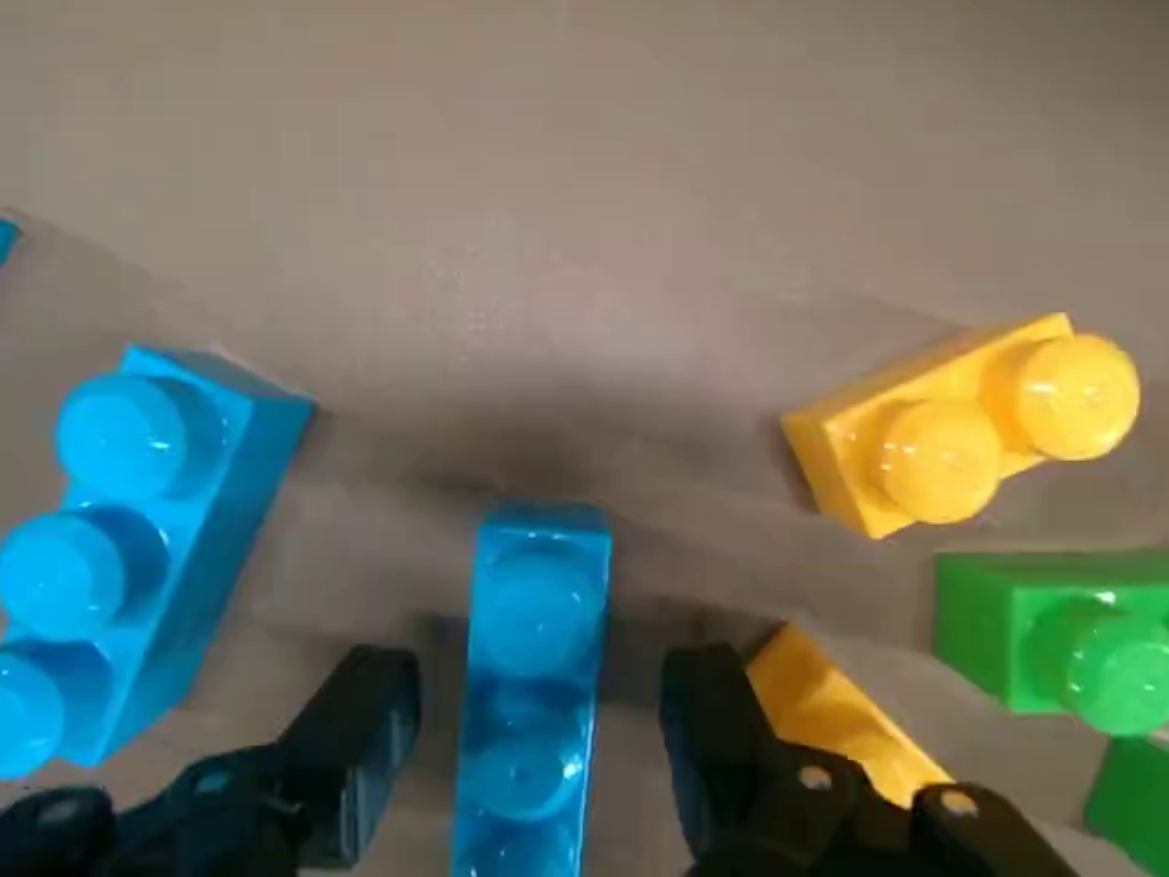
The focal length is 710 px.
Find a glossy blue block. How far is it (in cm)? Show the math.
Pixel: (536, 704)
Endpoints: (464, 687), (595, 697)
Apparent span = sqrt((595 - 464)**2 + (697 - 687)**2) = 131 px
True span ~ 2.7 cm
Depth = focal length * true span / apparent span = 710 * 2.7 / 131 = 14.6 cm
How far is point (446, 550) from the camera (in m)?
0.198
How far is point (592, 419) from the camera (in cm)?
19.7
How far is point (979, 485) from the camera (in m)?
0.145
